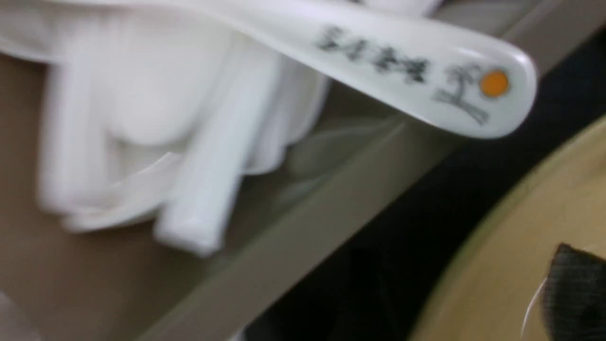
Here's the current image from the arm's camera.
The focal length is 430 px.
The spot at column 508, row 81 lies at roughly 3.4 inches from the camera.
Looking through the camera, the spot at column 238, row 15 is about 4.1 inches away.
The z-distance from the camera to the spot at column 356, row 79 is 3.8 inches.
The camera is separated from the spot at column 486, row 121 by 3.5 inches.
